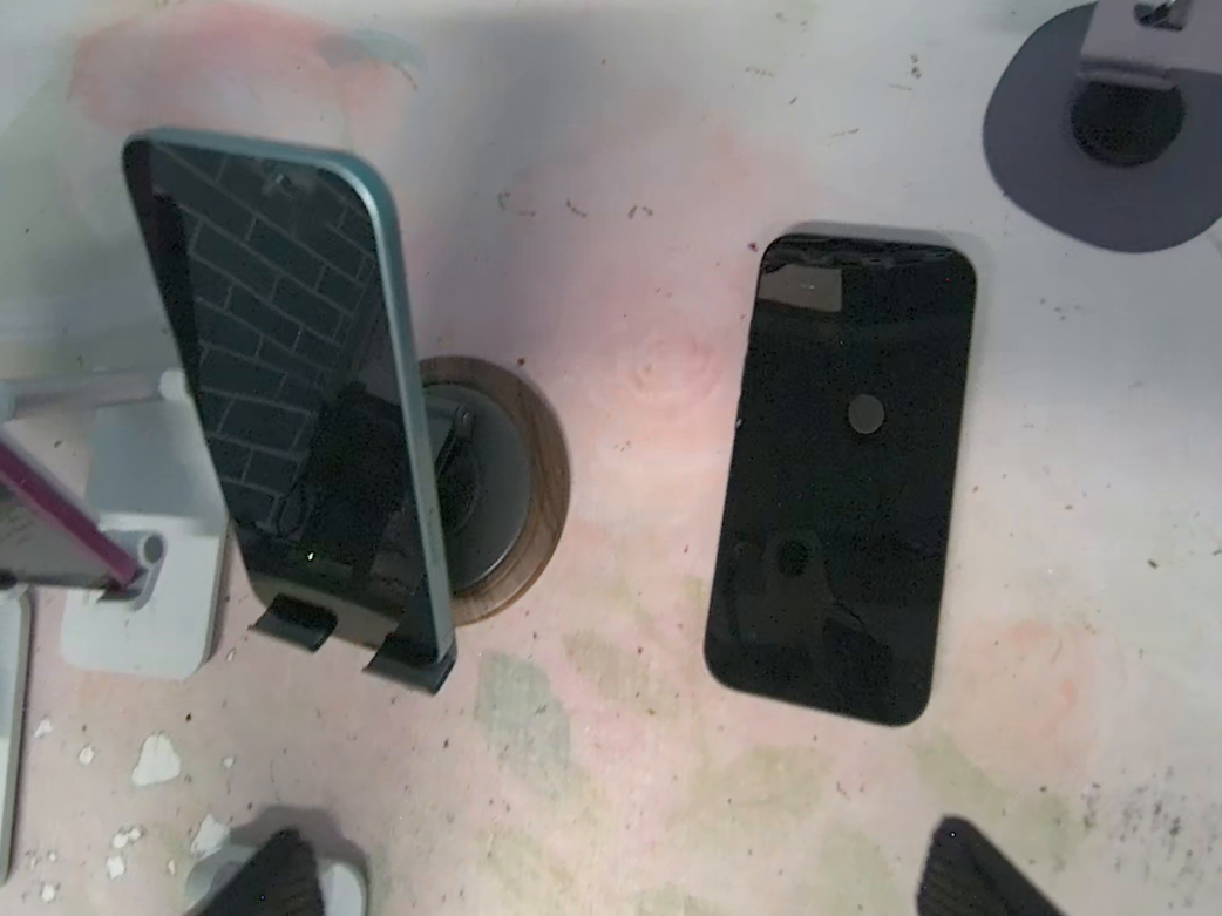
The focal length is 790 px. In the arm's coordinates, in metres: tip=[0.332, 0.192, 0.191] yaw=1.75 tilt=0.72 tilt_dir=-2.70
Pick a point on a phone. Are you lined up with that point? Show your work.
Phone: at (859, 343)
Going straight down, the gripper lands at: (722, 696)
Gap right in the image: about 0.050 m
Gap up in the image: about 0.109 m
Image right, in the arm's axes = (cos(yaw), sin(yaw)) = (cos(1.75), sin(1.75)) = (-0.178, 0.984)
Image up, in the arm's axes = (-sin(yaw), cos(yaw)) = (-0.984, -0.178)
Move = gap right * image right + gap up * image up = 0.050 * (-0.178, 0.984) + 0.109 * (-0.984, -0.178) = (-0.116, 0.030) m
Target = tip + move = (0.332, 0.192) + (-0.116, 0.030) = (0.216, 0.222) m
Distance to move = sqrt((-0.116)^2 + 0.030^2) = 0.120 m
Lined up (within 0.02 m)? 0.120 >= 0.02, so no
